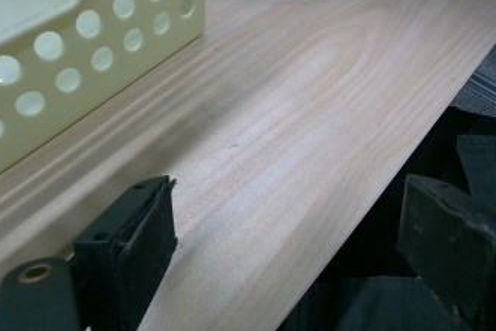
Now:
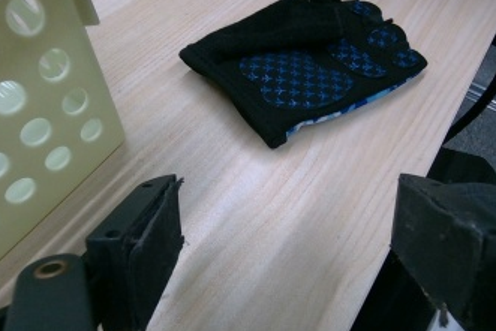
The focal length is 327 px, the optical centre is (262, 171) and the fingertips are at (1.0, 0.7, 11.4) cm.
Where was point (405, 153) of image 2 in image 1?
[444, 71]
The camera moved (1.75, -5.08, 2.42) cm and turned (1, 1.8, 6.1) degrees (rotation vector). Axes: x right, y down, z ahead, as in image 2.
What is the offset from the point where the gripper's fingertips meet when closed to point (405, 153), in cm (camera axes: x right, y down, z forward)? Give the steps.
In image 1: (444, 71)
Lens distortion: small
With the camera's turn undone = (444, 71) rotated by (-1, -1.8, -6.1) degrees = (419, 61)
Shift in y = 61 - 153 = -92 px
Pixels from centre = 61 - 171 = -110 px
Depth = (focal length * move down - pixels from centre * move ahead) / shift = (327 * (-5.08) - (-110) * 2.42) / (-92) = (-1661.16 - (-266.2)) / (-92) = -1394.96 / (-92) = 15.2 cm
Right of the camera = (x - centre x) * depth / focal length = (405 - 262) * 15.2 / 327 = 6.6 cm
Down from the camera = (y - centre y) * depth / focal length = (153 - 171) * 15.2 / 327 = -0.8 cm
From the fingertips = (right, down, depth) - fingertips = (6.6, -0.8, 15.2) - (1.0, 0.7, 11.4) = (5.6, -1.5, 3.8) cm
Would closing now pinch that exact spot? no
